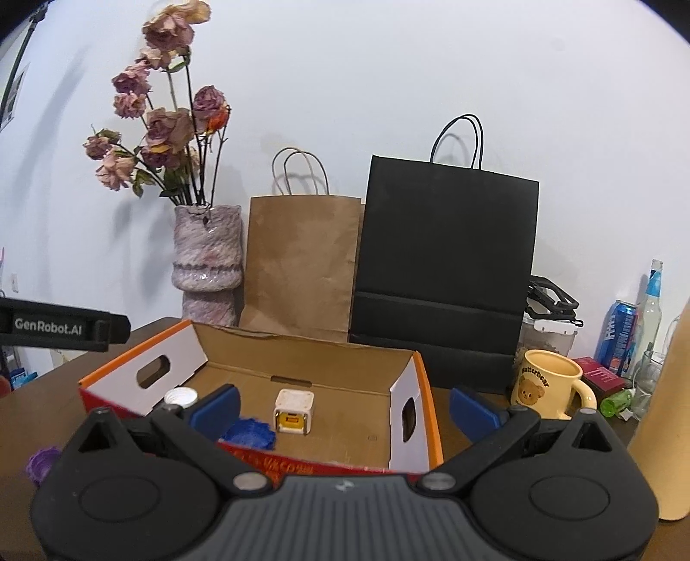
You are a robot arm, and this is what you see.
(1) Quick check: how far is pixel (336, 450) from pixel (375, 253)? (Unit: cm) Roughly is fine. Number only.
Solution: 27
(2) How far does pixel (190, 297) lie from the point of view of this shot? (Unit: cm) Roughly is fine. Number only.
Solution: 53
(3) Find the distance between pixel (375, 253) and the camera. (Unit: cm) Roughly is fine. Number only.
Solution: 45
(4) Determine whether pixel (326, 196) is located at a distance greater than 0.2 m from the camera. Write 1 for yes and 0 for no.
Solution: 1
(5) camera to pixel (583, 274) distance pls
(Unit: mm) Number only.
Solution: 489
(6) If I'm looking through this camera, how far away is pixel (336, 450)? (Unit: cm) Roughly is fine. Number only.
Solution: 31
